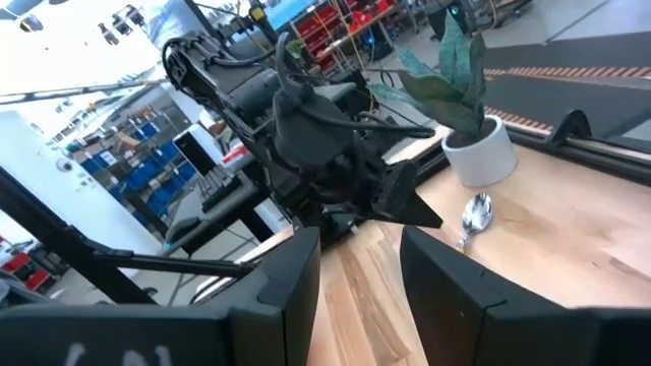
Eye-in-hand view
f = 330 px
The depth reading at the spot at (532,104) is 2.472 m.
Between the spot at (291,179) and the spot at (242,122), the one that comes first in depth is the spot at (242,122).
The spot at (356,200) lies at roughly 0.366 m from the camera.
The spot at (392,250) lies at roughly 0.521 m from the camera.
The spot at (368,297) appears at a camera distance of 0.466 m.
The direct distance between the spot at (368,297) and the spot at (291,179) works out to 0.229 m.
